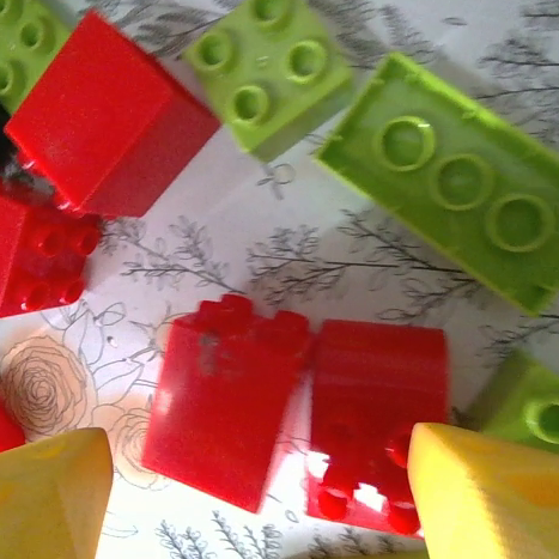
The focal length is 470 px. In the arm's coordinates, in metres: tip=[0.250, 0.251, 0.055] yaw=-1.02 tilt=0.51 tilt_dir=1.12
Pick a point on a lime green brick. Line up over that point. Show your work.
Lime green brick: at (497, 200)
Where the gripper would land: (276, 427)
Error right in the picture ≈ 0.049 m
Error up in the picture ≈ 0.051 m
Picture right, in the arm's axes = (cos(yaw), sin(yaw)) = (cos(-1.02), sin(-1.02)) = (0.523, -0.852)
Picture up, in the arm's axes = (-sin(yaw), cos(yaw)) = (0.852, 0.523)
Move = error right · picture right + error up · picture up = 0.049 · (0.523, -0.852) + 0.051 · (0.852, 0.523) = (0.069, -0.015) m
Goal = tip + move = (0.250, 0.251) + (0.069, -0.015) = (0.319, 0.236) m
Distance to move = √(0.069² + (-0.015)²) = 0.071 m
Lined up before moving (within 0.02 m)? 0.071 ≥ 0.02, so no
